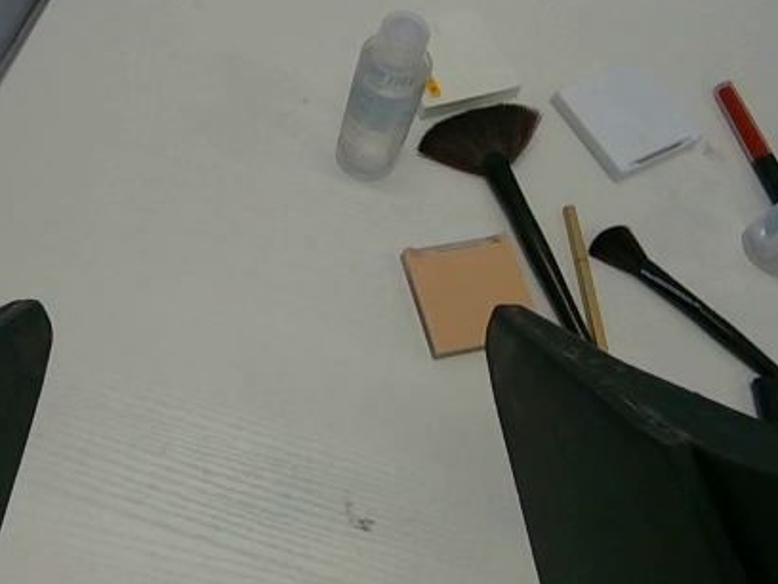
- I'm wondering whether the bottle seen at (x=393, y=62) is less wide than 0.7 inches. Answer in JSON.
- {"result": false}
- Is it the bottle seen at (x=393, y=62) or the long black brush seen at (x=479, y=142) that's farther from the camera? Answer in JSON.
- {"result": "long black brush"}
